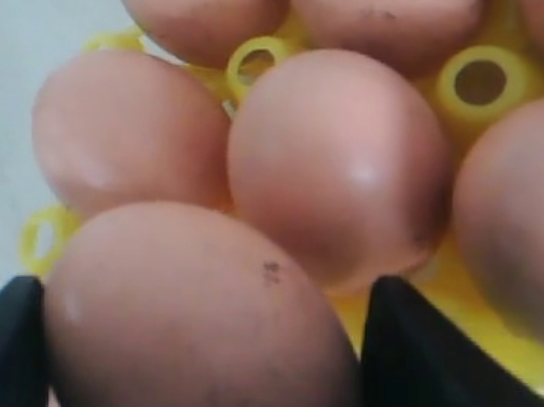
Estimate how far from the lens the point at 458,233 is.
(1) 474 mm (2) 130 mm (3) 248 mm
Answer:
2
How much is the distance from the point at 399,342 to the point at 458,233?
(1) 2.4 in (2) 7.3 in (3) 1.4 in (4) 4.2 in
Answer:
3
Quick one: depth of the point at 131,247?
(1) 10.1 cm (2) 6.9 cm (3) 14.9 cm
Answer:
1
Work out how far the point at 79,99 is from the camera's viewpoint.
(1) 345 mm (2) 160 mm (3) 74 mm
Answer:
2
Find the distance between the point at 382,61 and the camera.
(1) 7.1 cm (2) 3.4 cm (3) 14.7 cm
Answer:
3
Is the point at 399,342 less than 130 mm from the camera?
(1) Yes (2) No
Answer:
1
